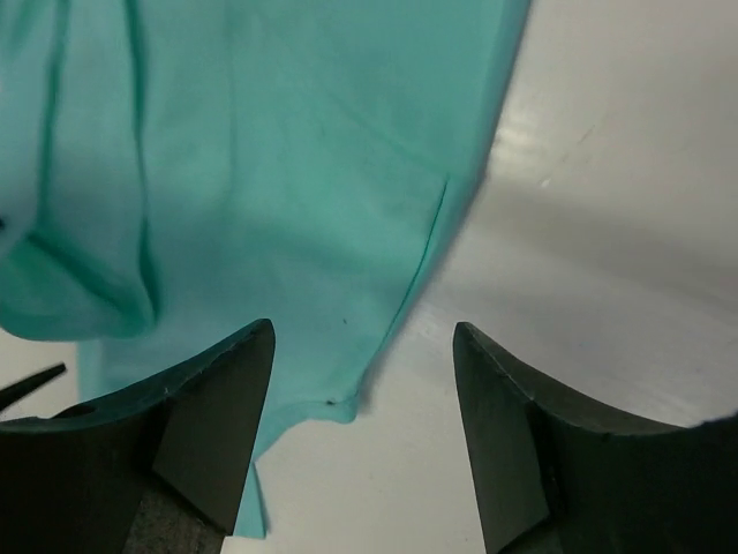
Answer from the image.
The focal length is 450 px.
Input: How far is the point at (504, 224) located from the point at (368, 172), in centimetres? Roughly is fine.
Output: approx 6 cm
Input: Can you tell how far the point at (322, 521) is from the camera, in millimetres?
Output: Somewhere near 279 mm.
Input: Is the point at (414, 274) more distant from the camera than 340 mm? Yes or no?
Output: No.
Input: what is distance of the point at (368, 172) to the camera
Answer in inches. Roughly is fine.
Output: Roughly 8 in from the viewpoint.
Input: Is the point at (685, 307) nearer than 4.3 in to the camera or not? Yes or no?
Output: No.
